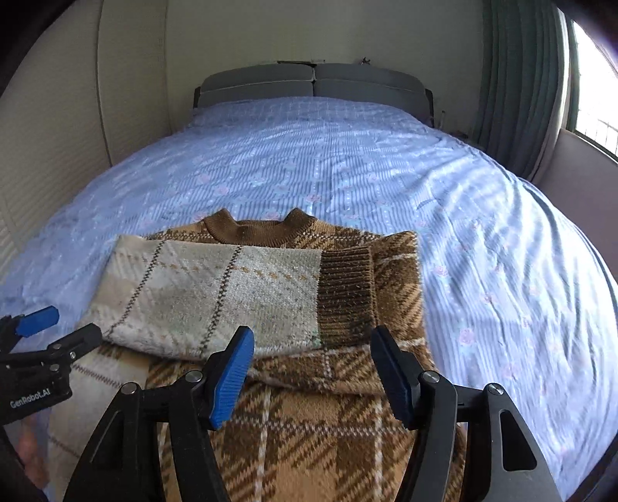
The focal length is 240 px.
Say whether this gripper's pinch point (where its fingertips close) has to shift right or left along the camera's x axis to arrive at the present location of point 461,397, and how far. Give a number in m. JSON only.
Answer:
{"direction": "right", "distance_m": 0.053}

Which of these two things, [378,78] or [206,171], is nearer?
[206,171]

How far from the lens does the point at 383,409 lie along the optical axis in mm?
145

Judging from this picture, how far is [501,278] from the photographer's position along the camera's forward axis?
23.9cm

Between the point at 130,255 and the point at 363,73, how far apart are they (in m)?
1.915

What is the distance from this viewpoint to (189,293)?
0.639 feet

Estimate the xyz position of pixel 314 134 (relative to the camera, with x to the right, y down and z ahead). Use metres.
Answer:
(0.008, -0.396, 0.640)

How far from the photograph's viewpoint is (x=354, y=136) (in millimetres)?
651

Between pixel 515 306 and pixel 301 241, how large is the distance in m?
0.275

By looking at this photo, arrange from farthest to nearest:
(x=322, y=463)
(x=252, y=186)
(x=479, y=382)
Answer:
(x=252, y=186)
(x=479, y=382)
(x=322, y=463)

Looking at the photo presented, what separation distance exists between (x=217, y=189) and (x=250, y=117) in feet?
3.130

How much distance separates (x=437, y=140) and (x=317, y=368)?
1141mm

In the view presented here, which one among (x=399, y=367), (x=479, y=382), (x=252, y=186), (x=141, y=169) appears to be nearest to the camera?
(x=399, y=367)

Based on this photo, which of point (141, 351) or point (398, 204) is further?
point (398, 204)

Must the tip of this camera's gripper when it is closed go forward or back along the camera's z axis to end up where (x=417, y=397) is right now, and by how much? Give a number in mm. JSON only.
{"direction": "back", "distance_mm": 63}

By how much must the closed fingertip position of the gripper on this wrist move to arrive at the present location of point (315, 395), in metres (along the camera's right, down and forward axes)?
(0.001, 0.057, 0.025)

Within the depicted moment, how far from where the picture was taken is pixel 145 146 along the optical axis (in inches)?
56.06

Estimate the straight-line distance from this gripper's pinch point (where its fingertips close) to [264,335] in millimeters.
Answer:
59

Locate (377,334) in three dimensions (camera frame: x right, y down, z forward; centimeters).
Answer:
(3.0, 3.1, 10.3)

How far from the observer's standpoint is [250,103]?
1.239m

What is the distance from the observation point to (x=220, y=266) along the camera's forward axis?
0.214 metres

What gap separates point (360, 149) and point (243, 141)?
13.10 inches

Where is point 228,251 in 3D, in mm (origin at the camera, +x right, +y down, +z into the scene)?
(-83, -15, 228)

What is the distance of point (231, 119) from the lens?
104.7 cm

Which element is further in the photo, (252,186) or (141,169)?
(141,169)

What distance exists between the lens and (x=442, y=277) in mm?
239

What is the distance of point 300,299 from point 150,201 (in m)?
0.352
